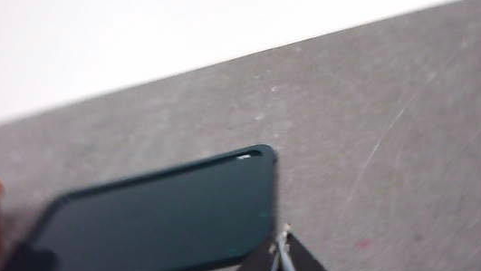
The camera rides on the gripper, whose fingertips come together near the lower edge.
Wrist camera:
left or right of the jaws: the dark tray at (165,220)
1. left 2. right
Answer: 1.
From the tips of the fingers, how far forward along the approach axis is the dark tray at (165,220)?
1. 5.5 inches 2. 14.5 inches 3. 8.9 inches
Answer: 3.
